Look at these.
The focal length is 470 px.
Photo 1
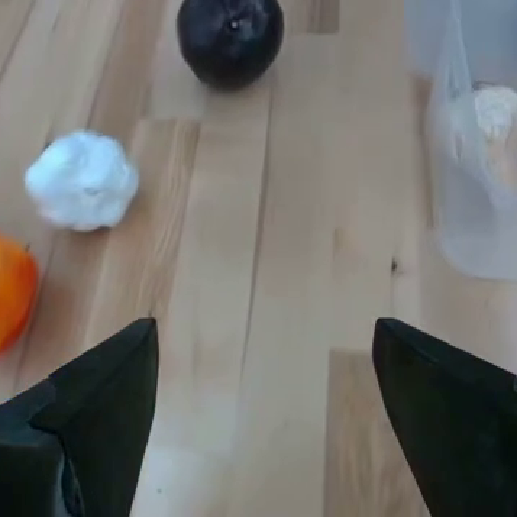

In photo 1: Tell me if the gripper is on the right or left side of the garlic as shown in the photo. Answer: Right.
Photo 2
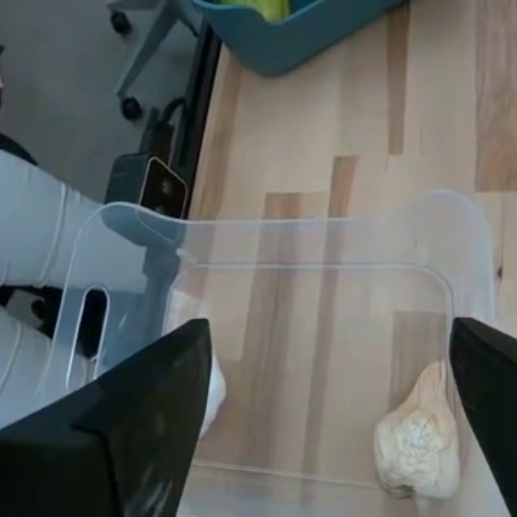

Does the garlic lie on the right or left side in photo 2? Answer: Right.
